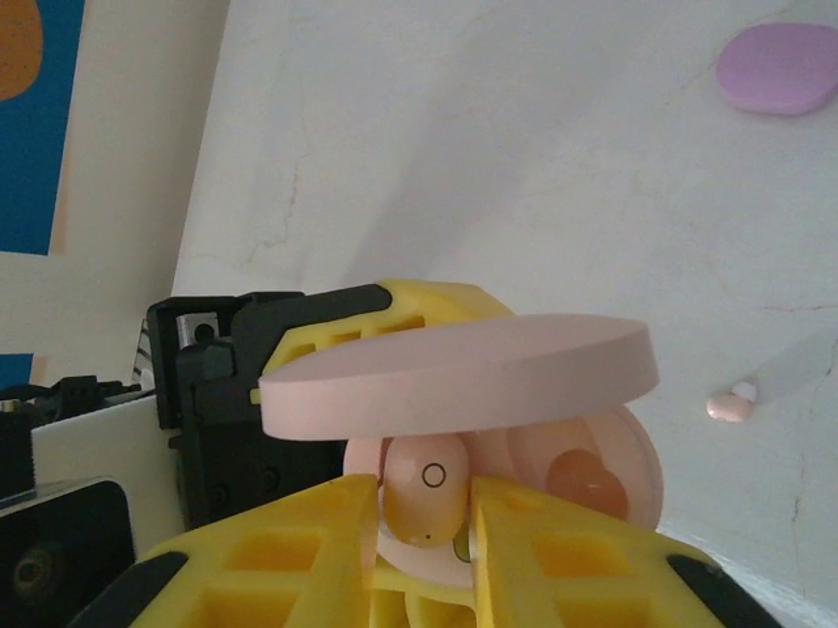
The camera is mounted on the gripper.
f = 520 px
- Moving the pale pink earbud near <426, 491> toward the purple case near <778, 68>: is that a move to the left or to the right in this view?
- right
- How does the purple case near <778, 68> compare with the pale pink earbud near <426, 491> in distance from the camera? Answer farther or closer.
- farther
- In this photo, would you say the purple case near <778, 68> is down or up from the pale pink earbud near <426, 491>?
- up
